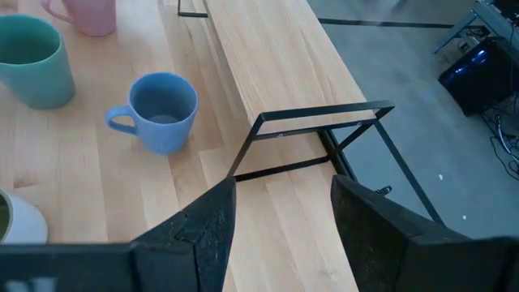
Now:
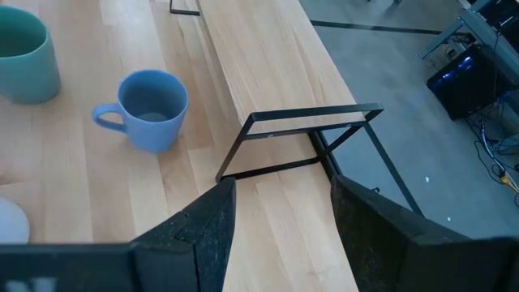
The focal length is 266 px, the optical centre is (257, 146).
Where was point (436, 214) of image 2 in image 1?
[451, 212]
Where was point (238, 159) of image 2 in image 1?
[249, 159]
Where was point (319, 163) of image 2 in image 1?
[329, 162]
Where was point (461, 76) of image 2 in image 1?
[475, 70]
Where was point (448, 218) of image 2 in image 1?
[464, 217]
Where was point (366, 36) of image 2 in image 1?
[375, 32]
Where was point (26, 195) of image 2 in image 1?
[43, 198]
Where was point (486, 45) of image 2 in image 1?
[501, 38]
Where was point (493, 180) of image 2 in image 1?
[511, 177]
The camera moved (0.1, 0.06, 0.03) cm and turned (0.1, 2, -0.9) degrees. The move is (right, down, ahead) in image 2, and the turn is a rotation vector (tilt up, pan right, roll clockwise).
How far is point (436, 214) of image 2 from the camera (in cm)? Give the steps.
Same point in image 1: (451, 212)
Lens distortion: small
With the camera's turn undone = (451, 212) rotated by (-0.1, -2, 0.9) degrees = (436, 214)
Parallax in x = 436 - 436 = 0 px, too small to triangulate
Estimated depth ~ 183.4 cm
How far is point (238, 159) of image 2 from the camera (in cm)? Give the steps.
Same point in image 1: (249, 159)
Lens distortion: small
With the camera's turn undone = (249, 159) rotated by (-0.1, -2, 0.9) degrees = (239, 159)
Parallax in x = 239 - 238 = 1 px, too small to triangulate
Estimated depth ~ 45.1 cm
